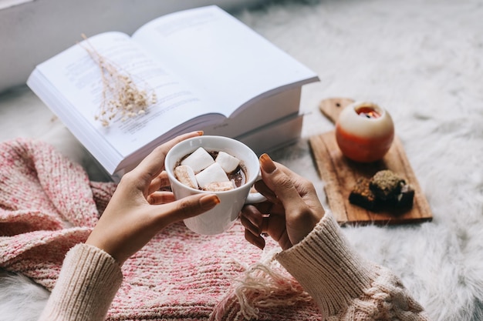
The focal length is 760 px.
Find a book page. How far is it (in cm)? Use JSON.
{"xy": [221, 57], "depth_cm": 90.4}
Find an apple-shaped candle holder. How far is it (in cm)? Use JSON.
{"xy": [364, 132], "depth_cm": 86.1}
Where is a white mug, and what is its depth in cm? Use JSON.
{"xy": [226, 198], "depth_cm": 64.2}
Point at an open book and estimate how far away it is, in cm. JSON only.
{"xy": [182, 85], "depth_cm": 85.5}
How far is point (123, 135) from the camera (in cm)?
79.9
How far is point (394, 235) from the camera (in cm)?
81.6
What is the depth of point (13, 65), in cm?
98.2
